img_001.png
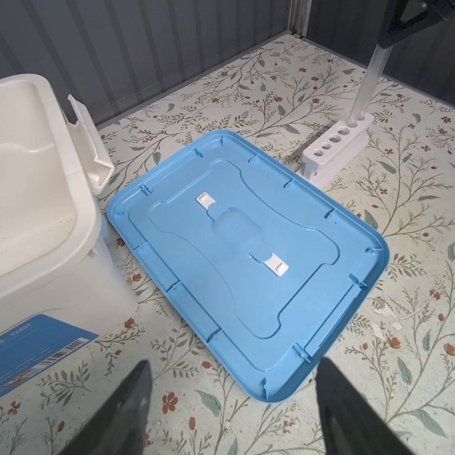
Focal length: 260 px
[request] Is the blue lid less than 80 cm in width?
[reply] yes
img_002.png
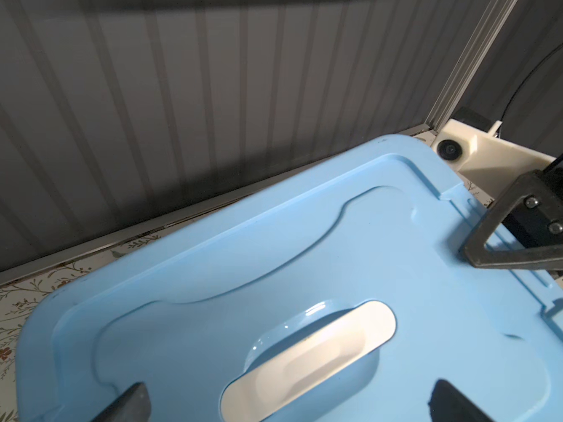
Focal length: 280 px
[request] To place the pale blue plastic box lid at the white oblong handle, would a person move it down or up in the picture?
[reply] down
